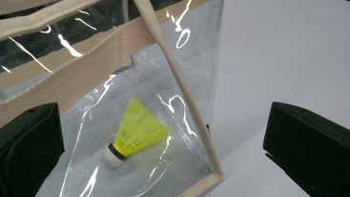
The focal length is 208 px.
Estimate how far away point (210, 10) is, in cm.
47.3
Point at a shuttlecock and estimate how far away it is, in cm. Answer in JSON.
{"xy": [137, 131], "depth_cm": 24.1}
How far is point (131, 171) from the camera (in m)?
0.244
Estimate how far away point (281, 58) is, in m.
0.351
